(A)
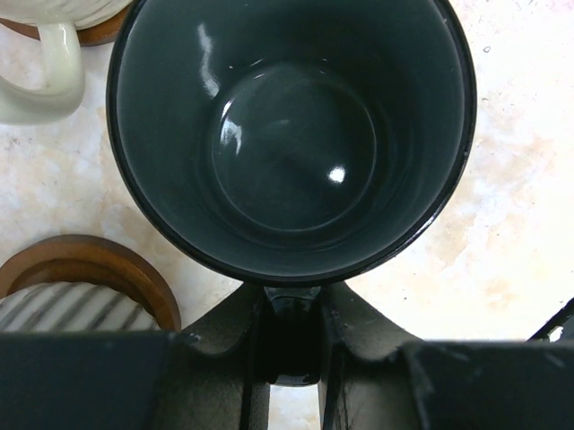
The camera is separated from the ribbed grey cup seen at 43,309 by seventeen centimetres.
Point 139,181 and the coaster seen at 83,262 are fourteen centimetres apart.
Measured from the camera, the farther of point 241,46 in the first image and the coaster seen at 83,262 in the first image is the coaster seen at 83,262 in the first image.
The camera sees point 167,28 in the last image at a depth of ten centimetres.
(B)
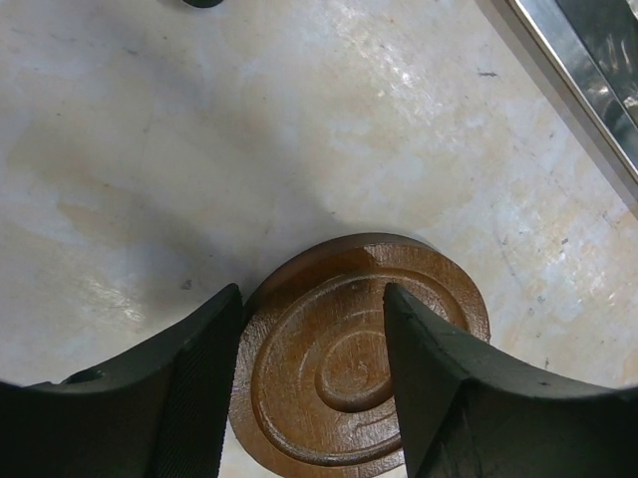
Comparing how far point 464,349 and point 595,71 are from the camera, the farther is point 595,71.
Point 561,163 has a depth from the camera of eighteen centimetres.
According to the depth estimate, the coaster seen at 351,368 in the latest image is seventeen centimetres from the camera.
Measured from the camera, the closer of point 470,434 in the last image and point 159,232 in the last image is point 470,434 in the last image.
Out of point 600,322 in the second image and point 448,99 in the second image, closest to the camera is point 448,99 in the second image.
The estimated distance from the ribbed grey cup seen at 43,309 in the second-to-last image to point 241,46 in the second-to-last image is fourteen centimetres.
